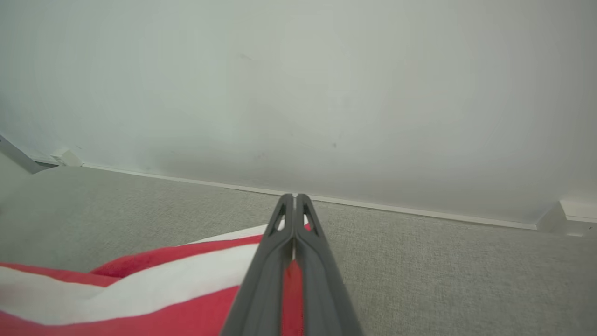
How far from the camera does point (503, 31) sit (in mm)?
244

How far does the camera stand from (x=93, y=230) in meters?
0.301

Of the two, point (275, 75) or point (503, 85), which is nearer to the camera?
point (503, 85)

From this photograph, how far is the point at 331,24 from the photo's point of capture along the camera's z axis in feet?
1.014

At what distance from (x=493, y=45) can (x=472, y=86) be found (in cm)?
5.1

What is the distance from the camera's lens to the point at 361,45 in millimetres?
312

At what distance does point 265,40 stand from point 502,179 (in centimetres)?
44.6

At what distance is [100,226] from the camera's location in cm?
30.4

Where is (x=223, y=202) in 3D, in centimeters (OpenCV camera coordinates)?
(-9.4, 2.1, 29.1)

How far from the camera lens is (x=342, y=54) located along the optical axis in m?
0.331

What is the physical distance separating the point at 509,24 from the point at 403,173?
0.254 meters

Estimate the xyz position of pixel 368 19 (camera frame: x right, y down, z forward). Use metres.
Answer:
(0.090, -0.212, 0.288)

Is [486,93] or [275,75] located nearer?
[486,93]

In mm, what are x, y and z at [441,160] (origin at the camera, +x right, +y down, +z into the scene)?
(246, -44, 390)

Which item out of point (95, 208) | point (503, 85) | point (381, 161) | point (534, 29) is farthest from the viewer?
point (381, 161)

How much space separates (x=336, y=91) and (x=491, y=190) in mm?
321

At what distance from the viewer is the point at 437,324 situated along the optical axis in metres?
0.150

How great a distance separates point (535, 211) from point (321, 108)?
0.418m

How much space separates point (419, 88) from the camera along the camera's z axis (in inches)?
12.70

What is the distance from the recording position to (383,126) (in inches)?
15.20

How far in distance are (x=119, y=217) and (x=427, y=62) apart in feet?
1.510

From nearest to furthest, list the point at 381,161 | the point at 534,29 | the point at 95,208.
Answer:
1. the point at 534,29
2. the point at 95,208
3. the point at 381,161

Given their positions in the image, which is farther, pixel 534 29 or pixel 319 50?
pixel 319 50
